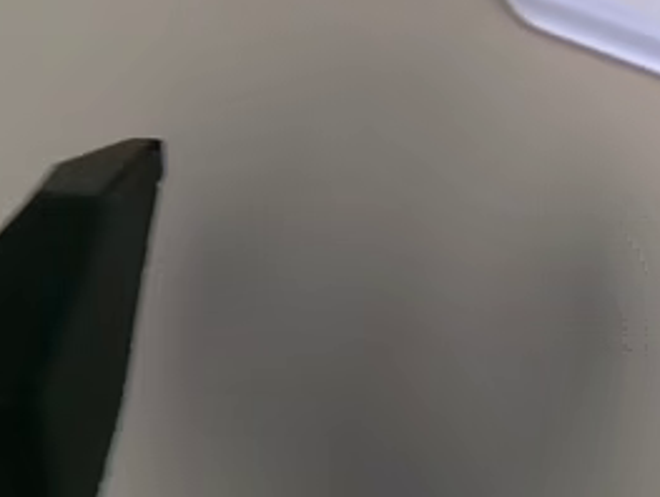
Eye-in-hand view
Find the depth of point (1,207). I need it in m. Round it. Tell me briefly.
The z-distance from the camera to point (1,207) is 0.22 meters.
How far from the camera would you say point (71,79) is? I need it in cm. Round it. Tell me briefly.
Seen from the camera, point (71,79) lies at a depth of 22 centimeters.
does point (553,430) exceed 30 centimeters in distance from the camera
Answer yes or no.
No
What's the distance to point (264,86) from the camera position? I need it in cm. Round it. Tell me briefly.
Seen from the camera, point (264,86) lies at a depth of 21 centimeters.
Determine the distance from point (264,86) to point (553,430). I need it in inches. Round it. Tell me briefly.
Measured in 3D, the distance from point (264,86) to point (553,430) is 4 inches.
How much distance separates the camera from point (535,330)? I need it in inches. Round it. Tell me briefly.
From the viewpoint of this photo, point (535,330) is 7 inches away.
